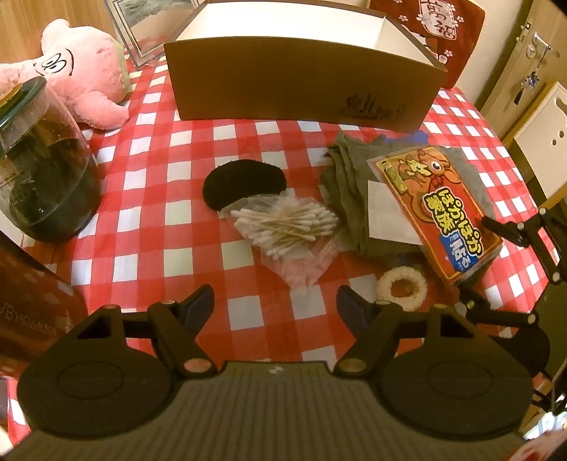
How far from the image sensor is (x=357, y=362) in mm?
60

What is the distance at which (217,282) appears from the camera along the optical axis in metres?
0.223

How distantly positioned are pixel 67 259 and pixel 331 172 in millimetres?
298

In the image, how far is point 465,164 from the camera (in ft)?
0.834

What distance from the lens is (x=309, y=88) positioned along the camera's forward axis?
0.282 metres

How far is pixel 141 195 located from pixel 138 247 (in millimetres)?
62

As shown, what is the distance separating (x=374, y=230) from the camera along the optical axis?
21.2 centimetres

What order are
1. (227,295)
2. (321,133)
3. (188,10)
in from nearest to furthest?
(227,295) < (321,133) < (188,10)

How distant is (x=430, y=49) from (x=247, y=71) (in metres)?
0.406

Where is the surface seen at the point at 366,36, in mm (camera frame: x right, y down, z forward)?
(179, -372, 401)

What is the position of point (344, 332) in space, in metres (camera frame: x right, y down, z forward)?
(0.059, 0.091, 0.205)

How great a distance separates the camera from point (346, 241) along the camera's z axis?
24.7 centimetres

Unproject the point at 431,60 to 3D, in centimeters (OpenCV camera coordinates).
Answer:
(21.1, -22.2, 25.9)

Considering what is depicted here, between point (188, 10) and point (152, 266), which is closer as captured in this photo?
point (152, 266)

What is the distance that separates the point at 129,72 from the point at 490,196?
665 millimetres

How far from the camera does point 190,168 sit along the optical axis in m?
0.283

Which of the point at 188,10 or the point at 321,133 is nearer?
the point at 321,133

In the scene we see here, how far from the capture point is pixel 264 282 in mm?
226

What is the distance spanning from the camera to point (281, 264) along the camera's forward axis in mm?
228

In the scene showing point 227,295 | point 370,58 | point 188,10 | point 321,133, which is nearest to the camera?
point 227,295

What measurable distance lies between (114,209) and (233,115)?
0.615 ft

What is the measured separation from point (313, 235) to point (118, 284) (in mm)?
188

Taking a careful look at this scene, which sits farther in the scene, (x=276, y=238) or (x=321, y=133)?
(x=321, y=133)
